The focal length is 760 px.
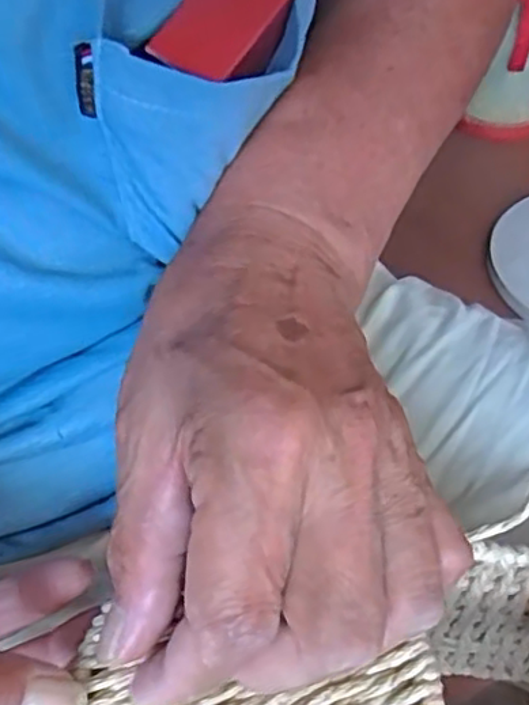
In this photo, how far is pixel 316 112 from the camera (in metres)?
0.271

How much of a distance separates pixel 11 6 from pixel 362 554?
161 mm

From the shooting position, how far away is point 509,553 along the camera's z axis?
0.246m

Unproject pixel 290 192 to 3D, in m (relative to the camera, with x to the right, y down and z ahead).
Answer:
(0.008, -0.052, 0.255)

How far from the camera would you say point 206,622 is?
0.605 feet

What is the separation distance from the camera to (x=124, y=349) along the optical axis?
27.3 cm

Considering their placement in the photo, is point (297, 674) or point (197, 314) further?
point (197, 314)

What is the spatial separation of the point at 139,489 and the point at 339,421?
6.5cm

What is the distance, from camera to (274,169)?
0.258 m

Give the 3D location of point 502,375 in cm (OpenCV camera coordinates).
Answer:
(10.4, 1.1, 33.4)

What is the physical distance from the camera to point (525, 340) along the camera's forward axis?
1.161 feet

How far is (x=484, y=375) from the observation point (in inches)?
13.13

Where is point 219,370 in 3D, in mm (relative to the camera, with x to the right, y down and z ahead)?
(-12, 5, 198)

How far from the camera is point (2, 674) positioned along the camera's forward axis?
0.650ft

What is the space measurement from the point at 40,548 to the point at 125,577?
0.255 feet

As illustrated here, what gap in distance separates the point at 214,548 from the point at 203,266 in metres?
0.088

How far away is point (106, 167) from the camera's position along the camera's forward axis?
0.243m

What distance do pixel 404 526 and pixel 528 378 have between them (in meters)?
0.154

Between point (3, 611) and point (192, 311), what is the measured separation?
0.121 metres

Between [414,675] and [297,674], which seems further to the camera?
[414,675]
